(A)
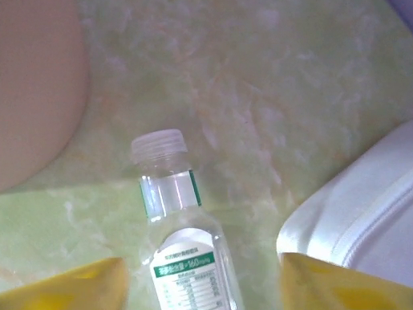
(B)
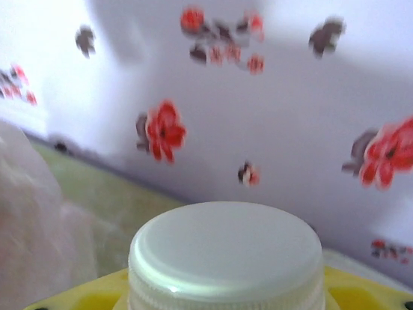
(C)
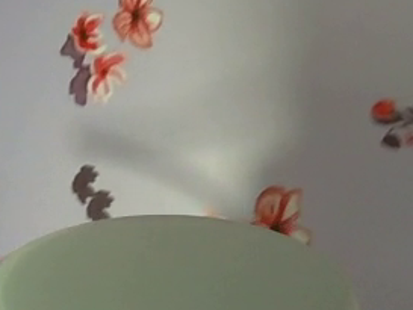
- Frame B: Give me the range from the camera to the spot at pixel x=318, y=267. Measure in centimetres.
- 6.9 centimeters
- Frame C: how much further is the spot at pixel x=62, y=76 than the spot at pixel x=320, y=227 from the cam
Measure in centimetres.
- 11.4 centimeters
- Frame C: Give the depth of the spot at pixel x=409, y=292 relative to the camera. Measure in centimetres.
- 47.1 centimeters
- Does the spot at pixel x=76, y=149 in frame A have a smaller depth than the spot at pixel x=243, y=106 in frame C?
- yes
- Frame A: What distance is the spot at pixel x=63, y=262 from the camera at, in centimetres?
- 24.2 centimeters
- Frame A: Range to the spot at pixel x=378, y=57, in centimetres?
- 31.8 centimeters
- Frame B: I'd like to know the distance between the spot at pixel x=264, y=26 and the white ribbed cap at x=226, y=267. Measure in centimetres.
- 33.9 centimeters
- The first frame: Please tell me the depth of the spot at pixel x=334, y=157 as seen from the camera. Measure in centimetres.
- 30.0 centimeters
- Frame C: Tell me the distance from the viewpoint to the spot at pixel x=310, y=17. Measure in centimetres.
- 48.8 centimeters
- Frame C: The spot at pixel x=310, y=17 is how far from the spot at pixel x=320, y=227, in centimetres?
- 17.3 centimeters
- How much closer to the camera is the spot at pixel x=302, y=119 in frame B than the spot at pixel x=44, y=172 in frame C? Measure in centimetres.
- 24.9 centimeters
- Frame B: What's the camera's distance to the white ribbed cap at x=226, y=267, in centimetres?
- 6.3 centimeters
